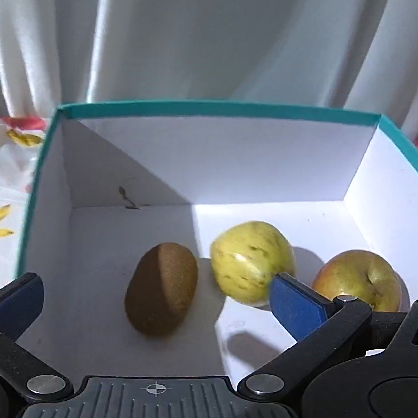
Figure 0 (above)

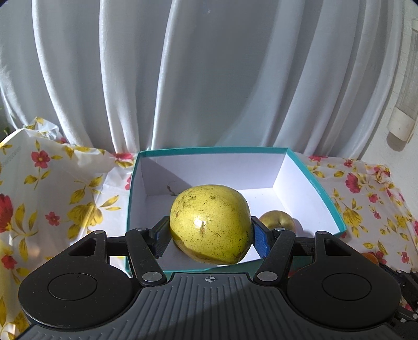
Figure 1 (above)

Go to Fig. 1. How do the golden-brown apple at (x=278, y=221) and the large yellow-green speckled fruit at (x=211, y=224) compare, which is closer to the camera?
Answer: the large yellow-green speckled fruit
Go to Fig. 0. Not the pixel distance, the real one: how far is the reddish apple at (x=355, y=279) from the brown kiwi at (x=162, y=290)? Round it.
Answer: ~5 inches
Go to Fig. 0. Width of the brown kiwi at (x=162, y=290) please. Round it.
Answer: ~2 inches
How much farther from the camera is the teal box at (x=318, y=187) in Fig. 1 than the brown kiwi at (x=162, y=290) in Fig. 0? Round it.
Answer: 2 inches
